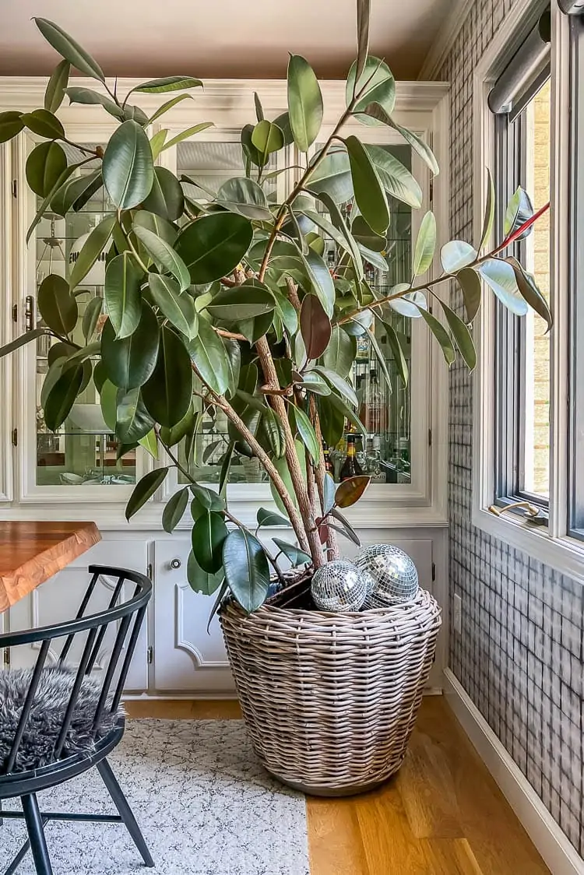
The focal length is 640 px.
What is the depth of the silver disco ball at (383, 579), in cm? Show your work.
Edge pixels: (356, 567), (415, 567)
Physical size ≈ 16.1 cm
Apparent size = 415 - 356 = 59 px
Depth = focal length * physical size / apparent size = 640 * 16.1 / 59 = 174.6 cm
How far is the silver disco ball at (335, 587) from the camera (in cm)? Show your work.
Edge pixels: (310, 586), (367, 586)
Physical size ≈ 14.5 cm
Apparent size = 367 - 310 = 57 px
Depth = focal length * physical size / apparent size = 640 * 14.5 / 57 = 162.8 cm
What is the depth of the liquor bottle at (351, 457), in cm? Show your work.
Edge pixels: (347, 433), (352, 477)
Physical size ≈ 16.4 cm
Apparent size = sqrt((352 - 347)^2 + (477 - 433)^2) = 44 px
Depth = focal length * physical size / apparent size = 640 * 16.4 / 44 = 238.5 cm
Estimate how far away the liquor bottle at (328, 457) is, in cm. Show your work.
Edge pixels: (325, 442), (330, 474)
Physical size ≈ 12.5 cm
Apparent size = sqrt((330 - 325)^2 + (474 - 442)^2) = 32 px
Depth = focal length * physical size / apparent size = 640 * 12.5 / 32 = 250.0 cm
